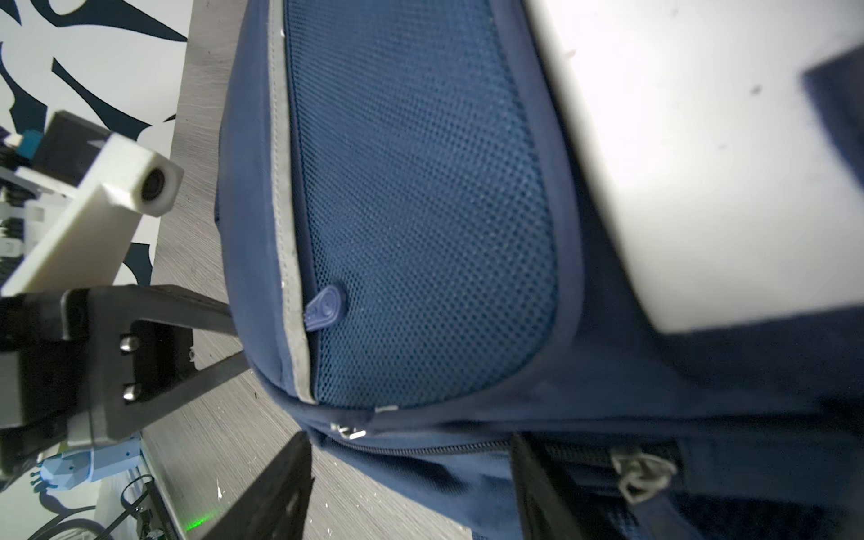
Along its own axes, the gripper should go toward the backpack located at x=382, y=75 by 12 millimeters to the left and 96 millimeters up.
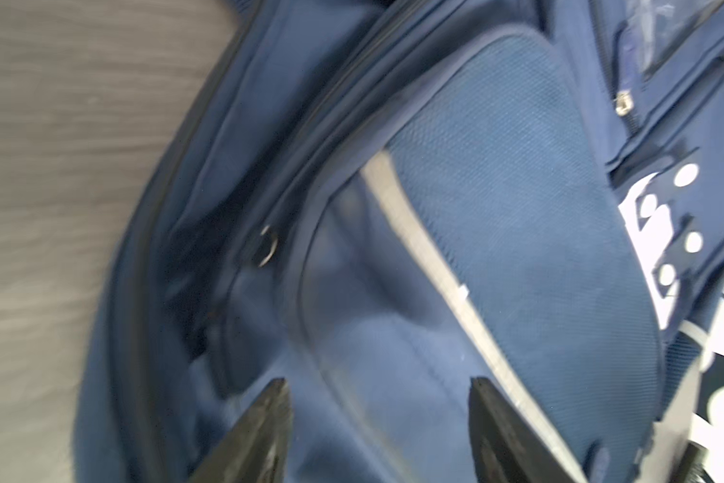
Along its own axes, the gripper should go toward the backpack located at x=453, y=190 by 29 millimeters to the right and 44 millimeters up.
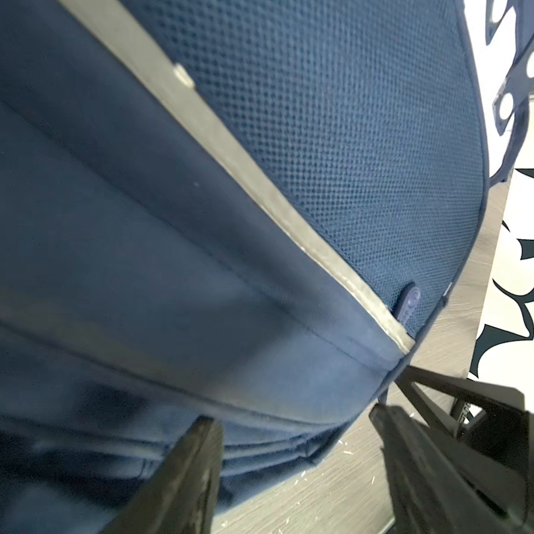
Along its own axes, the gripper should go toward the silver strip located at x=107, y=19 by 34 millimeters to the left and 100 millimeters up.
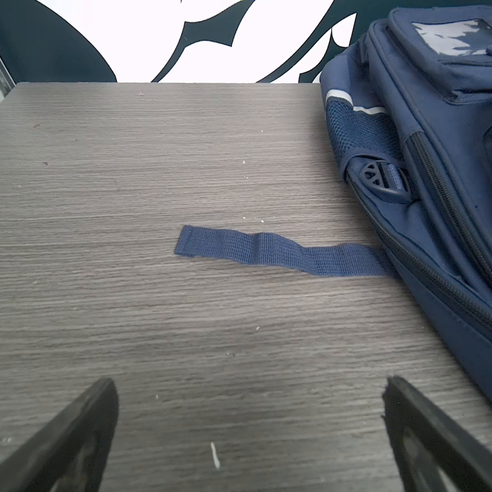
Along its own axes, the gripper should go toward the bag located at x=481, y=152 by 160 millimeters to the right and 53 millimeters up.
